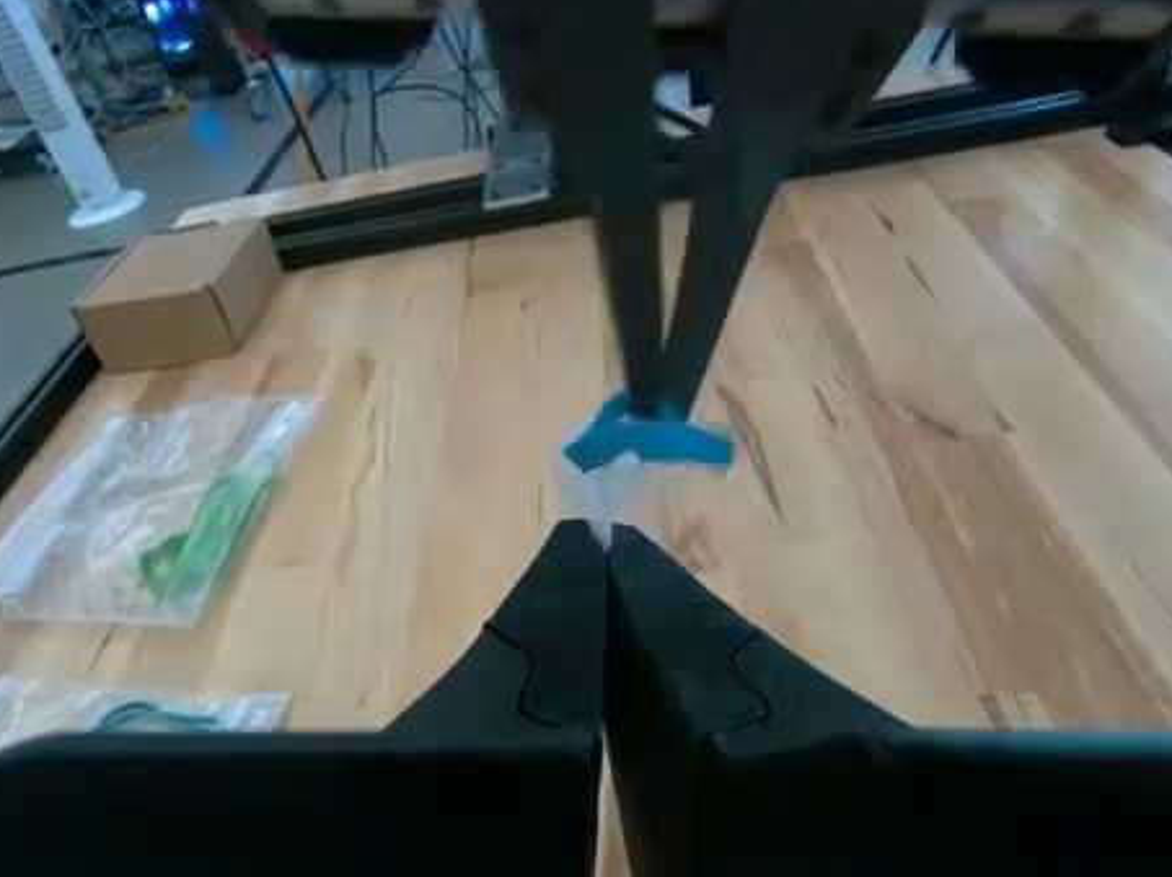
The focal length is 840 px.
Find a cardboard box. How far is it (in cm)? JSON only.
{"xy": [172, 306], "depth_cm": 55.0}
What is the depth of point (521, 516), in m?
0.386
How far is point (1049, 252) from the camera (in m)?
0.462
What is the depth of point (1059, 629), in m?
0.286
